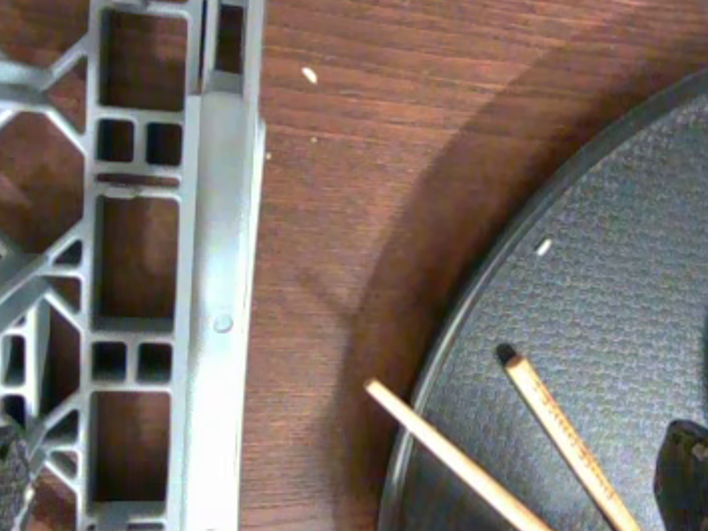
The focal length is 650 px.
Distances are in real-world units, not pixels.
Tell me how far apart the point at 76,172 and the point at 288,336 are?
0.287ft

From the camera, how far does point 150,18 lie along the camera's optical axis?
0.628 feet

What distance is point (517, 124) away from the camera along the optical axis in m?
0.23

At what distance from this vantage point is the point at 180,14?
0.606 ft

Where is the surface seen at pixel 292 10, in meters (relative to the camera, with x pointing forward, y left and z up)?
(0.204, 0.020, 0.082)

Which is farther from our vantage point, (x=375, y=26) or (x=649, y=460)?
(x=649, y=460)

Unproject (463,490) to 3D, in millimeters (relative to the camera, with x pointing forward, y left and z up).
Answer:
(248, -41, -84)

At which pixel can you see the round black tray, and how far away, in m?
[647,250], 0.243 m

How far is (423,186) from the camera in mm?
225

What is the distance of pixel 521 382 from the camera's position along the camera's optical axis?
23.9 centimetres

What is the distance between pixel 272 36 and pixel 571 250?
13.0cm

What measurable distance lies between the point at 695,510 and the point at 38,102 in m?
0.17

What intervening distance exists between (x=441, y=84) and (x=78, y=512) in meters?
0.18

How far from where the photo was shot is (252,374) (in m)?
0.23

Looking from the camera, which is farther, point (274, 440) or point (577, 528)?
point (577, 528)

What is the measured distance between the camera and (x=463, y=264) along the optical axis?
0.768 feet

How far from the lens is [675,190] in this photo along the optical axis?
0.24 m
